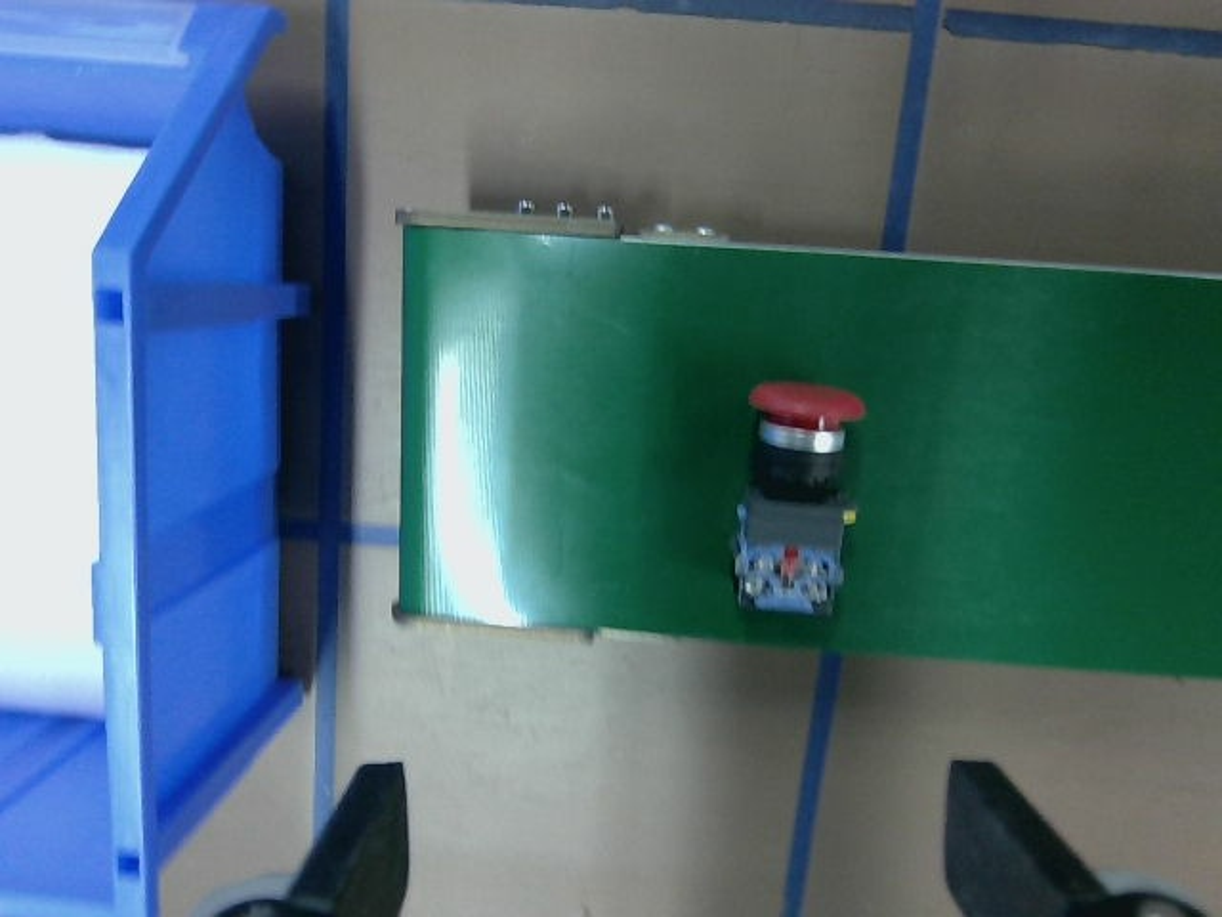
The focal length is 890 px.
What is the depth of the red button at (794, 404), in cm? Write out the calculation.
Real size ≈ 4.1 cm
Edge pixels: (749, 398), (864, 414)
Size in pixels = √((864 - 749)² + (414 - 398)²) = 116 px
Distance = focal length × real size / size in pixels = 890 × 4.1 / 116 = 31.5 cm
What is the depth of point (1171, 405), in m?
0.316
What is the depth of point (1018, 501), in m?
0.326
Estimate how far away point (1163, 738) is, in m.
0.416
